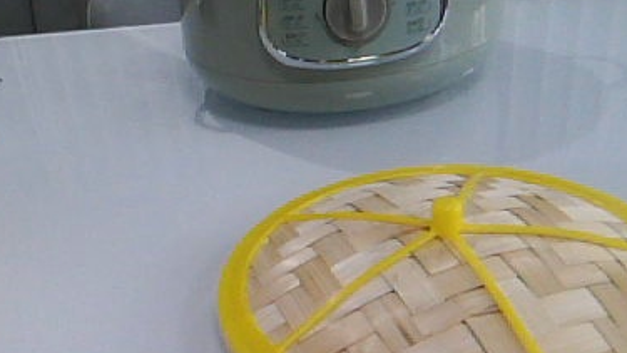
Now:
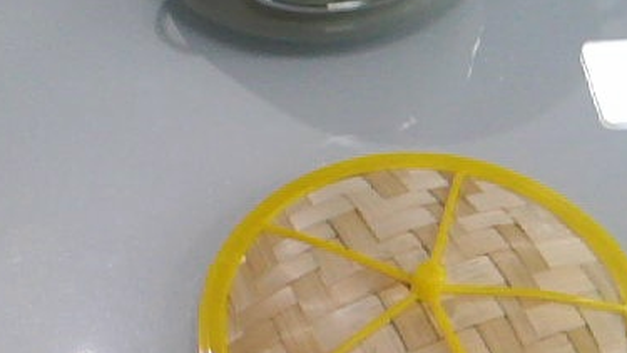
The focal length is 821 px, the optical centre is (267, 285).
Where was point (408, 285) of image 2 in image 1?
[427, 228]
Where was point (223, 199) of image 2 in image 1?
[250, 218]
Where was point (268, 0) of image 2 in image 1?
[293, 61]
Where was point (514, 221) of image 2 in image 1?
[533, 194]
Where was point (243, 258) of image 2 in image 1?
[266, 239]
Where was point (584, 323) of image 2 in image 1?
[614, 258]
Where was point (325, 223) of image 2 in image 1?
[345, 205]
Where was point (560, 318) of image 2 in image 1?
[589, 253]
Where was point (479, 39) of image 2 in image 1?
[492, 107]
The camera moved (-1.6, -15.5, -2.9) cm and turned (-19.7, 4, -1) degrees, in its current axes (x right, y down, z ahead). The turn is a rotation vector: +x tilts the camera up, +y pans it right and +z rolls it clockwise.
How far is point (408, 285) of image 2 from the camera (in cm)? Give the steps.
Same point in image 1: (427, 228)
Lens distortion: small
Without the rotation = (427, 228) rotated by (19.7, -4, 1) degrees = (383, -70)
Shift in y = -70 - 285 = -355 px
Pixels from centre = -70 - 285 = -355 px
Depth = (focal length * move down - pixels from centre * move ahead) / shift = (821 * (-15.5) - (-355) * (-2.9)) / (-355) = (-12725.5 - 1029.5) / (-355) = -13755 / (-355) = 38.7 cm
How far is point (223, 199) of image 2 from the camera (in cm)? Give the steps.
Same point in image 1: (250, 218)
Lens distortion: small
Without the rotation = (250, 218) rotated by (19.7, -4, 1) degrees = (191, -89)
Shift in y = -89 - 199 = -288 px
Pixels from centre = -89 - 285 = -374 px
Depth = (focal length * move down - pixels from centre * move ahead) / shift = (821 * (-15.5) - (-374) * (-2.9)) / (-288) = (-12725.5 - 1084.6) / (-288) = -13810.1 / (-288) = 48.0 cm
